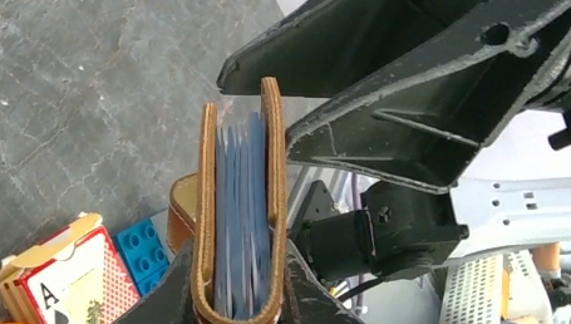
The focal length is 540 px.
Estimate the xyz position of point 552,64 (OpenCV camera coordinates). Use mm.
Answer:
(97, -35, 207)

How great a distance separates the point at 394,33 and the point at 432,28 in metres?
0.01

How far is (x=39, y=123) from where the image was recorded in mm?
315

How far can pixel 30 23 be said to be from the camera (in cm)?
33.3

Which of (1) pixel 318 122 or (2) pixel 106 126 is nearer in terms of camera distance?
(1) pixel 318 122

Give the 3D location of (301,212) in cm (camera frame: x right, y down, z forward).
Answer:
(1.6, 5.3, 56.4)

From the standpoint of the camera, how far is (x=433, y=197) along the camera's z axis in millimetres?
481

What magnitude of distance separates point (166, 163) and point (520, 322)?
75.9cm

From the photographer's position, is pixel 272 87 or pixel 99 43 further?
pixel 99 43

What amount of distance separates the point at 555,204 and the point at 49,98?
411 mm

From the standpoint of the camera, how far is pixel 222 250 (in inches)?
3.84

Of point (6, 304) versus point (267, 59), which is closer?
point (267, 59)

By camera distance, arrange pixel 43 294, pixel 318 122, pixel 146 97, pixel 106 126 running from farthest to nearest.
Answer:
pixel 146 97 > pixel 106 126 > pixel 43 294 > pixel 318 122

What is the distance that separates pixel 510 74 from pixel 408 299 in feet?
2.07

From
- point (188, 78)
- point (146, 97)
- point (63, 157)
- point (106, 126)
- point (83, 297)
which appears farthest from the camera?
point (188, 78)

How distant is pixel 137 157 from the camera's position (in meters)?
0.38

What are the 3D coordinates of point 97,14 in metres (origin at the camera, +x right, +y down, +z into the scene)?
(-0.138, -0.108, 0.391)

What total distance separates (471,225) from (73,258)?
0.33 m

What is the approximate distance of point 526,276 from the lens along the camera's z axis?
1060mm

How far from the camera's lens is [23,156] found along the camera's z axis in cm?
29.7

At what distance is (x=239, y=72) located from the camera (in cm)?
20.1

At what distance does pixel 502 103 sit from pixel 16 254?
0.24 meters

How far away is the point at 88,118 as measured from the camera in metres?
0.35
